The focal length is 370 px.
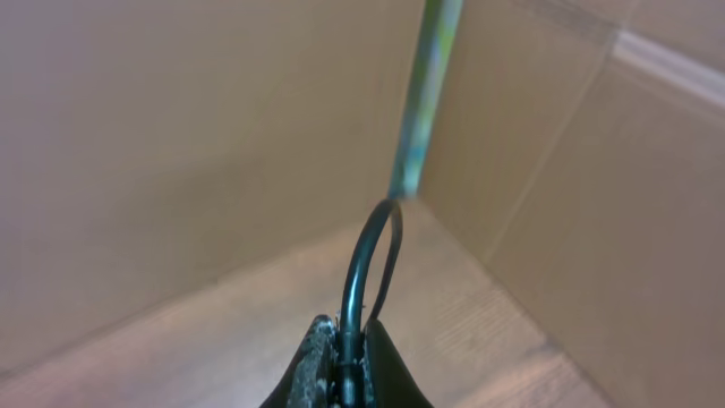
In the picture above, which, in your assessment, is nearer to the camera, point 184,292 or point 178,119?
point 178,119

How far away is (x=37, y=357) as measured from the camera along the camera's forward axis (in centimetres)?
54.0

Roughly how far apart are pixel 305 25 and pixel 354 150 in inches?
9.03

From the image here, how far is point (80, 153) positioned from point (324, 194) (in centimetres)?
35.2

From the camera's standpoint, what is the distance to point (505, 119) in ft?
1.70

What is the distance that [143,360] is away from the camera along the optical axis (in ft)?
1.83

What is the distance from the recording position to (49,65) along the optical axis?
32.5 centimetres

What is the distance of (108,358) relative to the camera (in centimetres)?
55.8

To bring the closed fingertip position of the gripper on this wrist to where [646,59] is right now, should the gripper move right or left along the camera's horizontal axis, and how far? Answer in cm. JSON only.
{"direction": "right", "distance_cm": 27.6}

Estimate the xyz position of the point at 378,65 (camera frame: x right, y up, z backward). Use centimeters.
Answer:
(2.8, 19.5, -52.1)

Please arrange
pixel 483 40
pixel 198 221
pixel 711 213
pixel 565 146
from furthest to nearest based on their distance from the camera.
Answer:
pixel 198 221 > pixel 483 40 > pixel 565 146 > pixel 711 213

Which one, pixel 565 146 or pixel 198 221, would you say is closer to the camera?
pixel 565 146

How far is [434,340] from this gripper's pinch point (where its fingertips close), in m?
0.55

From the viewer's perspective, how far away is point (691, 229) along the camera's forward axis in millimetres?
365

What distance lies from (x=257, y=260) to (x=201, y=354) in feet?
0.58

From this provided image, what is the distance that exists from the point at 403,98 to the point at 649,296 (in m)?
0.42

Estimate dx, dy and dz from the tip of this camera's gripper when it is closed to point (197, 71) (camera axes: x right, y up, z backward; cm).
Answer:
(-17.5, 17.6, -30.1)

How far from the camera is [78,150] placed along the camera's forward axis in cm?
38.4

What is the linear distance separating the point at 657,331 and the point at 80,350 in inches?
31.61

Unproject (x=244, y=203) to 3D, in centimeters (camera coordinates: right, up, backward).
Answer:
(-17.5, -0.2, -55.9)

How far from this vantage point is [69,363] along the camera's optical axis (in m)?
0.55

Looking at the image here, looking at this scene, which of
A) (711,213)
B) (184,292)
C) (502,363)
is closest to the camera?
(711,213)

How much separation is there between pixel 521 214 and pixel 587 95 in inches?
8.10

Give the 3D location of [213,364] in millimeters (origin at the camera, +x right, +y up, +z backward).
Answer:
(-223, -248, -558)

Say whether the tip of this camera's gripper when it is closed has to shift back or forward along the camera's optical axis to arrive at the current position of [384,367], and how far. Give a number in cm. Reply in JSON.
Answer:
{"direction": "back", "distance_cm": 2.8}

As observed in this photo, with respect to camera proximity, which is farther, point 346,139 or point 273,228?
point 273,228

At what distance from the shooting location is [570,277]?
0.52m
